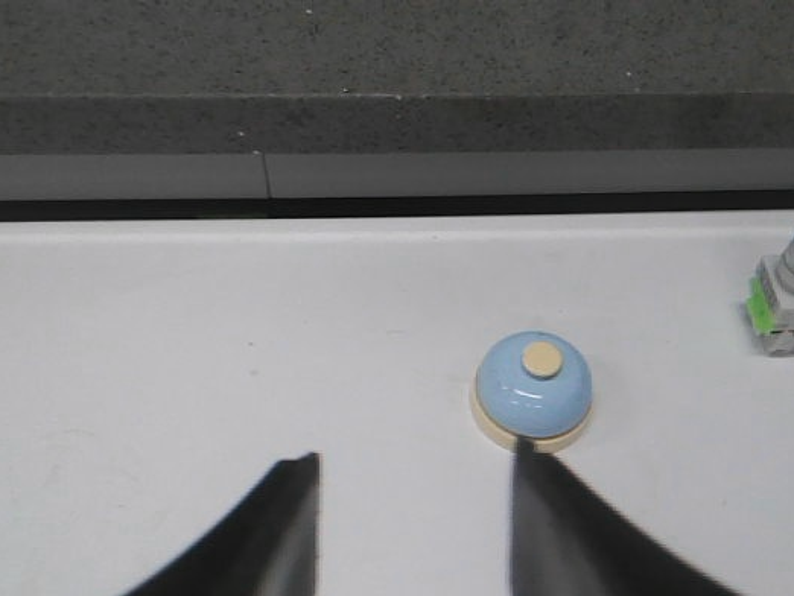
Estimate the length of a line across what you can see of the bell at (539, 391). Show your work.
Actual size ≈ 6.1 cm
Opposite edges: (471, 384), (592, 397)
Size in pixels = √((592 − 471)² + (397 − 384)²) = 122 px
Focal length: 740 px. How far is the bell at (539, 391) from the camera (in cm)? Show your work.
Distance = focal length × actual size ÷ size in pixels = 740 × 6.1 ÷ 122 = 37.0 cm
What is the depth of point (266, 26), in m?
0.436
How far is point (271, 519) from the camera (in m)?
0.093
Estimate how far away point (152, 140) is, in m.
0.416
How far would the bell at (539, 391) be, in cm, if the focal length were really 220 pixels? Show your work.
Distance = focal length × actual size ÷ size in pixels = 220 × 6.1 ÷ 122 = 11.0 cm
